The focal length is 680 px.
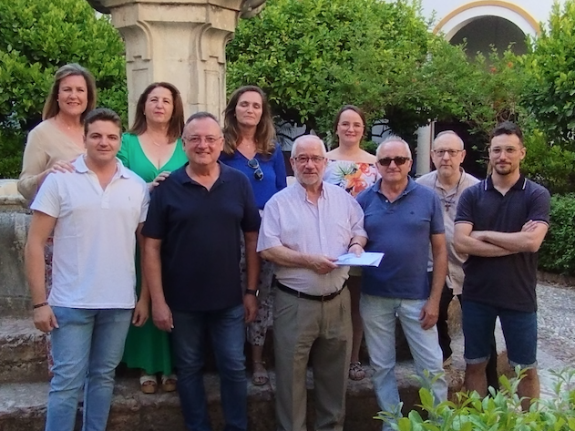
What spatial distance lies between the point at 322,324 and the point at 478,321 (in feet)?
2.73

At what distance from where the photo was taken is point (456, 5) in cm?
1730

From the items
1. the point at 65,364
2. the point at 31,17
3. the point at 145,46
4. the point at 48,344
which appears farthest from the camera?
the point at 31,17

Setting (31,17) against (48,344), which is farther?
(31,17)

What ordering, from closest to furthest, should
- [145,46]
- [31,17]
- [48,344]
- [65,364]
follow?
1. [65,364]
2. [48,344]
3. [145,46]
4. [31,17]

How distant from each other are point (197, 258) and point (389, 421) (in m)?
1.70

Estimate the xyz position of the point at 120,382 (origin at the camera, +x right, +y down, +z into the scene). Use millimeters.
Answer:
(-956, 956, 3899)

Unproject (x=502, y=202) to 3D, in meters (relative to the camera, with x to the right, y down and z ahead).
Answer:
(1.11, -0.07, 3.49)

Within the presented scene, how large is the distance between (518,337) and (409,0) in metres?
14.4

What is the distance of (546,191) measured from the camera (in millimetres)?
3478

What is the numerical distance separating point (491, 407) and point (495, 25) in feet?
65.0

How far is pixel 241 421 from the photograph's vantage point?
3.49 m

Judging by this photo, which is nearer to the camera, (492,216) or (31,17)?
(492,216)

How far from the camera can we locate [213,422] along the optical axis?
3827mm

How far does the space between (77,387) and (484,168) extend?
44.2 feet

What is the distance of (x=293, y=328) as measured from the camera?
339cm

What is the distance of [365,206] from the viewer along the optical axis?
3.60 meters

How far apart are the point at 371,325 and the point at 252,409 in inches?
34.2

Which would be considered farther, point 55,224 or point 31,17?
point 31,17

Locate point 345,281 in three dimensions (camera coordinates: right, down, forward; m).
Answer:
(0.31, 0.34, 3.55)

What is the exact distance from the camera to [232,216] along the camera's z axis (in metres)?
3.30

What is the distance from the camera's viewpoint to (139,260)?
3.53 meters

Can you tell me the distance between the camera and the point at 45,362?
409 centimetres
